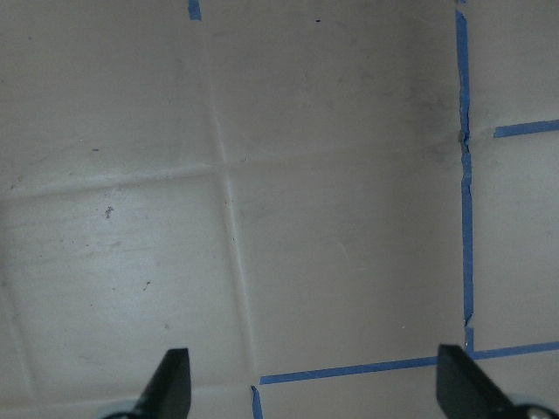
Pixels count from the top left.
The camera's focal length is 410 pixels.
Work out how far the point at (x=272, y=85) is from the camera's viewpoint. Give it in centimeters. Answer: 38.4 cm
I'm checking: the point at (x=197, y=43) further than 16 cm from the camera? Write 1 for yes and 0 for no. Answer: 1
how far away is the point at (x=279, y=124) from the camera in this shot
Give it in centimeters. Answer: 39.2 cm
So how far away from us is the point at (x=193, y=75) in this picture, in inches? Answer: 15.0 in
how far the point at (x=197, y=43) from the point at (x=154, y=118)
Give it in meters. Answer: 0.081 m
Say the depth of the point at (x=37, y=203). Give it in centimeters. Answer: 40.8 cm
